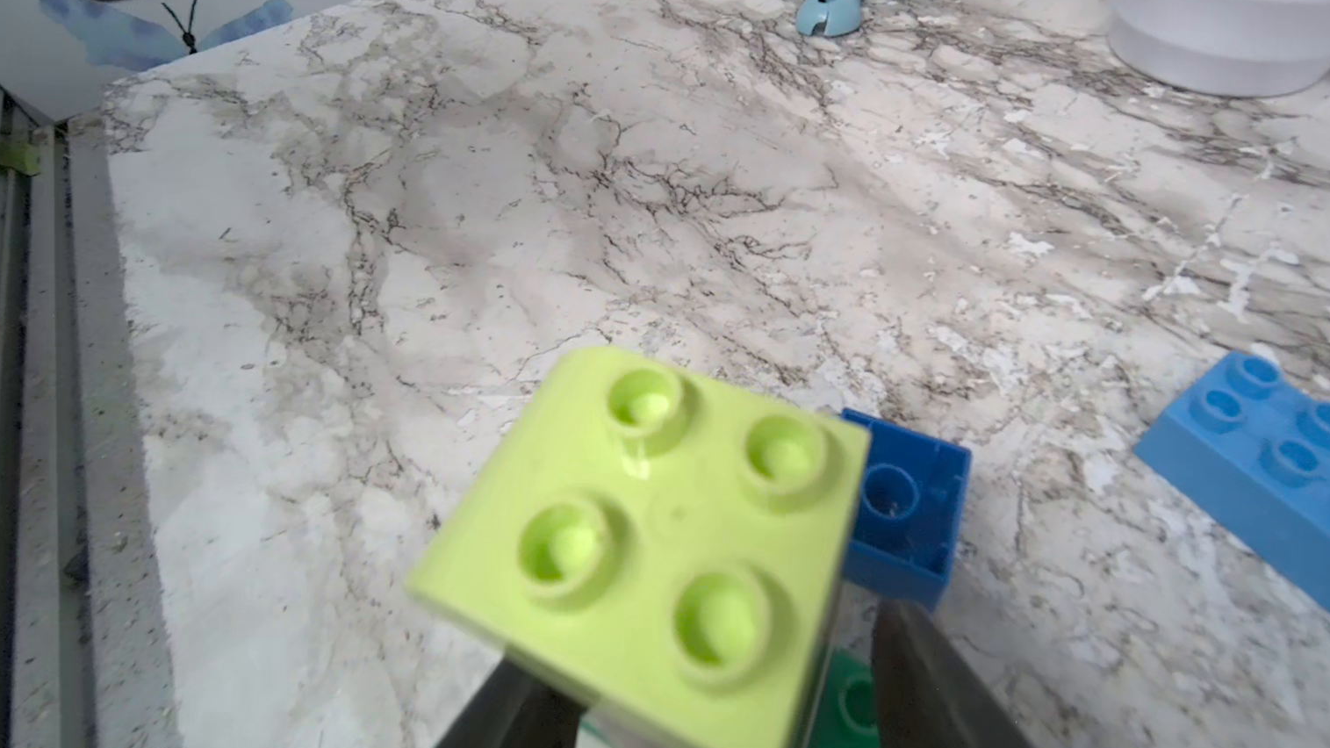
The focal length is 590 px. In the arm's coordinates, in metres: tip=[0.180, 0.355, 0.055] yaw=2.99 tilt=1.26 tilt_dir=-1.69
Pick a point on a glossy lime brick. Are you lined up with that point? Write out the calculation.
Glossy lime brick: pixel (635, 550)
Where the gripper would land, going straight down: (716, 644)
Error right in the image ≈ -0.005 m
Error up in the image ≈ -0.007 m (as if seen from straight overhead; perspective puts the point's pixel above the landing spot)
Image right, in the arm's axes = (cos(yaw), sin(yaw)) = (cos(2.99), sin(2.99)) = (-0.989, 0.151)
Image up, in the arm's axes = (-sin(yaw), cos(yaw)) = (-0.151, -0.989)
Move = error right × image right + error up × image up = -0.005 × (-0.989, 0.151) + (-0.007) × (-0.151, -0.989) = (0.006, 0.006) m
New position = tip + move = (0.180, 0.355) + (0.006, 0.006) = (0.186, 0.361) m
Length of the move = √(0.006² + 0.006²) = 0.008 m
Lined up (within 0.02 m)? 0.008 < 0.02, so yes
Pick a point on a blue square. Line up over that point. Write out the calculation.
Blue square: pixel (898, 558)
Where the gripper would land, going straight down: (716, 644)
Error right in the image ≈ 0.038 m
Error up in the image ≈ 0.026 m
Image right, in the arm's axes = (cos(yaw), sin(yaw)) = (cos(2.99), sin(2.99)) = (-0.989, 0.151)
Image up, in the arm's axes = (-sin(yaw), cos(yaw)) = (-0.151, -0.989)
Move = error right × image right + error up × image up = 0.038 × (-0.989, 0.151) + 0.026 × (-0.151, -0.989) = (-0.042, -0.020) m
New position = tip + move = (0.180, 0.355) + (-0.042, -0.020) = (0.138, 0.335) m
Length of the move = √((-0.042)² + (-0.020)²) = 0.047 m
Lined up to begin with (within 0.02 m)? 0.047 ≥ 0.02, so no
